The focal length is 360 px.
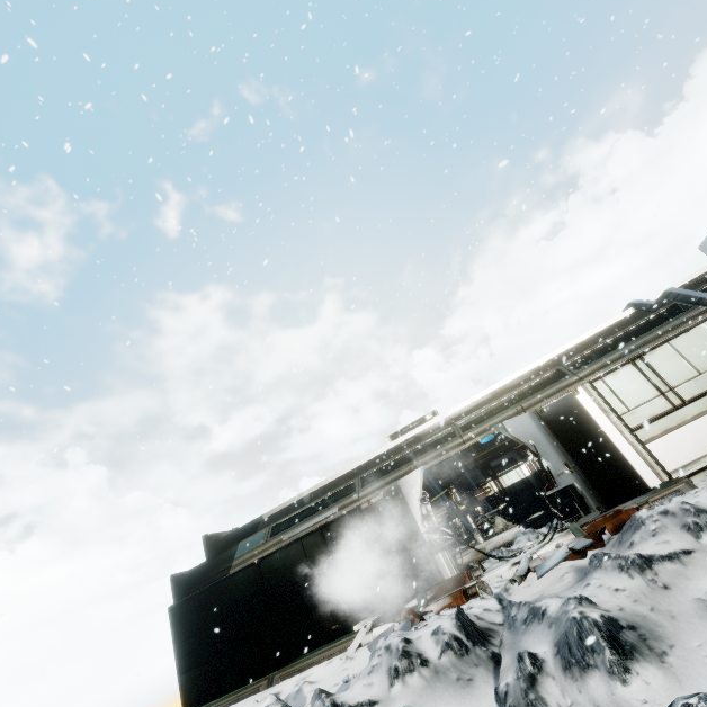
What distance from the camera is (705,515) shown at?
5.22 metres

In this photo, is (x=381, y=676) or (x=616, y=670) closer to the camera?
(x=616, y=670)

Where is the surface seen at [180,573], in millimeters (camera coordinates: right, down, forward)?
(-6001, 7681, 12545)

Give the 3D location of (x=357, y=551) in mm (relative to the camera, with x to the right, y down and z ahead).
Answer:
(118, 5535, 10061)

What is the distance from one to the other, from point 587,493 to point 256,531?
1129 cm

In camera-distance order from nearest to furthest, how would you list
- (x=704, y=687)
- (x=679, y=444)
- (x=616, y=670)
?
(x=704, y=687) < (x=616, y=670) < (x=679, y=444)

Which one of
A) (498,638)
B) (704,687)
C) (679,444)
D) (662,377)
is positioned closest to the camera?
(704,687)

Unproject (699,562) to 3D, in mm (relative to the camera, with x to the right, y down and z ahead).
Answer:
(4576, 2768, 4757)

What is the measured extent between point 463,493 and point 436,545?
779cm

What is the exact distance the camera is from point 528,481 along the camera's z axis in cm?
1634

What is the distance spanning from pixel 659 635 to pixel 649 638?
0.42 ft

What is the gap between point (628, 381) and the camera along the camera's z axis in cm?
903

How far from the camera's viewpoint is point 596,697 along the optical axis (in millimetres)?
3941

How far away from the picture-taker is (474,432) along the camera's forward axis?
34.3 feet

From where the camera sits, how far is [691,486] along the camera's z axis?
7.38 m

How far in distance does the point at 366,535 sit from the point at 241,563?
457 centimetres

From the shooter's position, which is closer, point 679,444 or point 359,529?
point 679,444

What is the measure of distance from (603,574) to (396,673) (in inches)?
133

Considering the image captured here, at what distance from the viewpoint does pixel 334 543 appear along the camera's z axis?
1035 centimetres

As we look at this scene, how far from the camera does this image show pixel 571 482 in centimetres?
856

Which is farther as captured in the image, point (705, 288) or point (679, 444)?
point (705, 288)

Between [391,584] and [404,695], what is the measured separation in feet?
15.5

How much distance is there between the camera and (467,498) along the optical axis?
17.1m
